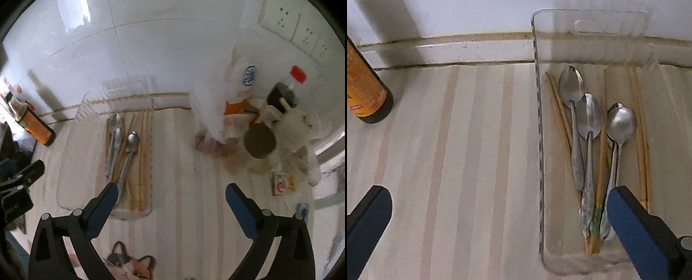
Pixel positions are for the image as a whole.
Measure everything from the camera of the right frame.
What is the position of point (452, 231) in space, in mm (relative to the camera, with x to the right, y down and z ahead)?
(-73, 102, 272)

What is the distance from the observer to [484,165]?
30.1 centimetres

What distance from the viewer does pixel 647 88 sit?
326mm

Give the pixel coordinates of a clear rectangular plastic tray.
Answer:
(545, 145)

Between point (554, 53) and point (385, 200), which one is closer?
point (385, 200)

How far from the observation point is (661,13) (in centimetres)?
26.8

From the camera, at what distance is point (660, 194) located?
0.273m

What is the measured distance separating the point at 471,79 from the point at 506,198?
0.556 feet

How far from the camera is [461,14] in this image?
0.290m

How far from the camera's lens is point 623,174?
0.286 m

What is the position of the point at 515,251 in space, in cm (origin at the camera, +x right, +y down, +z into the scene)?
(-0.3, 11.9, 26.1)

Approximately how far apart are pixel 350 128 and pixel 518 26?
28.0 cm

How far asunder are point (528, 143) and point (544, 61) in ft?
0.387

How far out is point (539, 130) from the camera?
1.029 ft

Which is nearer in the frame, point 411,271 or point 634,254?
point 634,254

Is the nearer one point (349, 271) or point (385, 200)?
point (349, 271)

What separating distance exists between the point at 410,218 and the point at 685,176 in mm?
334

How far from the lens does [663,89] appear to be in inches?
12.76
